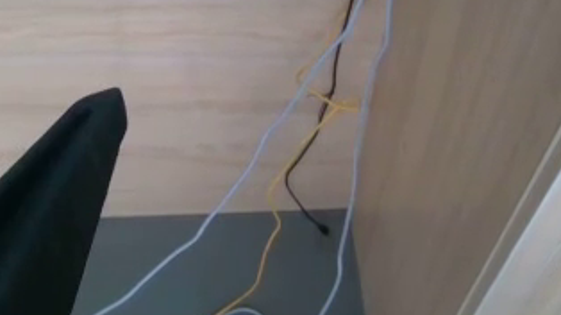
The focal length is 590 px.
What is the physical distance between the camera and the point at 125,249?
1.165 meters

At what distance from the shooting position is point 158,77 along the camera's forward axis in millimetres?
960

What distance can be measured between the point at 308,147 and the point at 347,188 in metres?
0.144

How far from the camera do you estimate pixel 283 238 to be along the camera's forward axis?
118.0 cm

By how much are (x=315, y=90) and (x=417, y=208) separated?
0.307m

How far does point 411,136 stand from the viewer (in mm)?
770

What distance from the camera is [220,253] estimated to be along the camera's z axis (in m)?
1.161

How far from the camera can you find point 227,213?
1212 mm

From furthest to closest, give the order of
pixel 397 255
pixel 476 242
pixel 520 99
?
pixel 397 255, pixel 476 242, pixel 520 99

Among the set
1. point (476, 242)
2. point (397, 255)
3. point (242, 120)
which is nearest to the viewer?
point (476, 242)

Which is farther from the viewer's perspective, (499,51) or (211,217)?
(211,217)

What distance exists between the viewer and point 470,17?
56.7 centimetres

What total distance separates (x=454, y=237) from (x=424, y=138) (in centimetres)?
13.8

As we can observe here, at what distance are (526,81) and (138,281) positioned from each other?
863mm

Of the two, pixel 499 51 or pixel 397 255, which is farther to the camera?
pixel 397 255

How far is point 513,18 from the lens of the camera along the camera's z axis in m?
0.478

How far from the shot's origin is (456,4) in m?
0.603

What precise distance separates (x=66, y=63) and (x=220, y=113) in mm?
257

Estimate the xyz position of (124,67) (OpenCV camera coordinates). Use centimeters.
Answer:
(-24.6, -14.1, 94.2)

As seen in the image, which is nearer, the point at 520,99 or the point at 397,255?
the point at 520,99

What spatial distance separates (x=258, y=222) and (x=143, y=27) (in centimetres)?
47.5

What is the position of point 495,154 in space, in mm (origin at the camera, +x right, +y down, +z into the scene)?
(191, -2, 520)

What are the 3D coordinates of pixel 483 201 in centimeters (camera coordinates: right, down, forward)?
(19.0, 4.2, 55.3)
